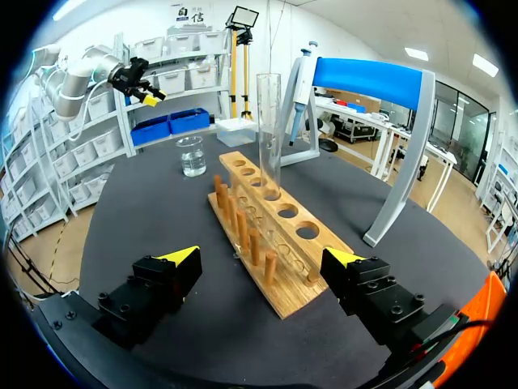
Query: I need the width of the tube at [269, 83]. Answer in a sentence.
Result: The width across the tube at [269, 83] works out to 2.1 centimeters.
